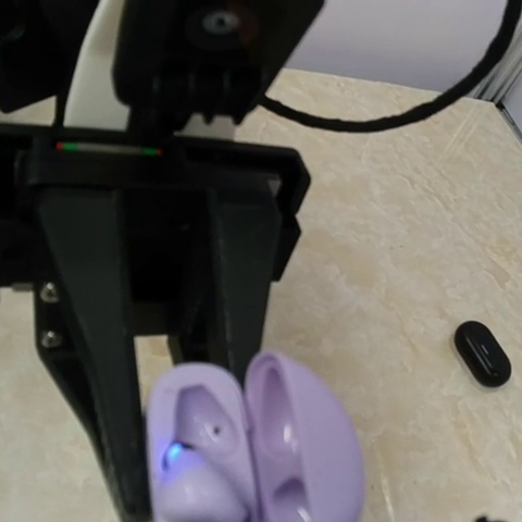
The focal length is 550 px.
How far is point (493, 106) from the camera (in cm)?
85.8
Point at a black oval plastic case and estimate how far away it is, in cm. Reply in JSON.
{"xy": [479, 348], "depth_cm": 48.7}
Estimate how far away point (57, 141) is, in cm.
14.0
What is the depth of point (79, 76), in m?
0.14
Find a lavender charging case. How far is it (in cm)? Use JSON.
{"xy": [269, 454], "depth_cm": 10.6}
